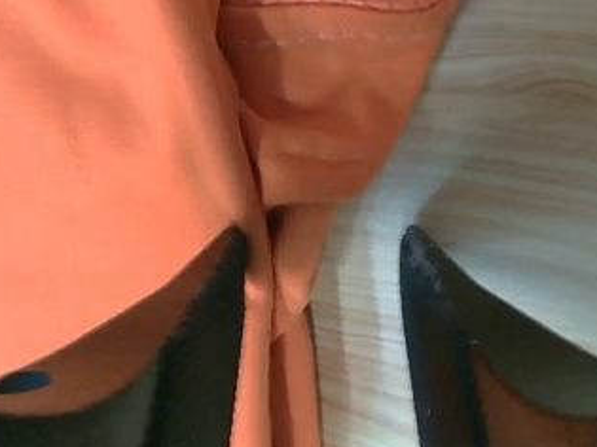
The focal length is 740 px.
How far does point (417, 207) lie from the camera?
0.471 ft

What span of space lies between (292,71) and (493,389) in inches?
2.59

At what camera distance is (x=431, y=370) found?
10.8 cm

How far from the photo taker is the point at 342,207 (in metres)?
0.15

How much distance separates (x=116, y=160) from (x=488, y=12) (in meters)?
0.07

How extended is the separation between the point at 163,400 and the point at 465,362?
0.03m

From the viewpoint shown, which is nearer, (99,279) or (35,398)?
(35,398)

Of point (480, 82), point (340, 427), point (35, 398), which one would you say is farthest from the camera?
point (340, 427)

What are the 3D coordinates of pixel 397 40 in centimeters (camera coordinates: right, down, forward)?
(1.6, -2.9, 11.3)

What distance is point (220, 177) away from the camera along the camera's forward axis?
131 millimetres

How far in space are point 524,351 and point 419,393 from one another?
39 millimetres

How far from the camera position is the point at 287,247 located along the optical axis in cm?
14.4

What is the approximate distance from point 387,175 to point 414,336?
0.03m

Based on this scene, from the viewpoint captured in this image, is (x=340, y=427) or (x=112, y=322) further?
(x=340, y=427)

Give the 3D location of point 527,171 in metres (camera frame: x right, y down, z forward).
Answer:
(0.040, -0.009, 0.126)

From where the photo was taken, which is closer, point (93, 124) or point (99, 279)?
point (93, 124)

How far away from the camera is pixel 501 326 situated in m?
0.10

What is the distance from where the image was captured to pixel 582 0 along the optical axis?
104 millimetres

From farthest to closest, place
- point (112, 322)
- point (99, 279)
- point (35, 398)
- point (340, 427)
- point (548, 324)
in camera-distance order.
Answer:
1. point (340, 427)
2. point (99, 279)
3. point (548, 324)
4. point (112, 322)
5. point (35, 398)

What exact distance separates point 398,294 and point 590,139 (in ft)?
0.19

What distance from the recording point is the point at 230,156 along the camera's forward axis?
0.13m

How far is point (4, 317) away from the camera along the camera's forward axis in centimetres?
18.5

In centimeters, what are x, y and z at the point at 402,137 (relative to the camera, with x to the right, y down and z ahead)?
(1.9, -1.6, 13.5)
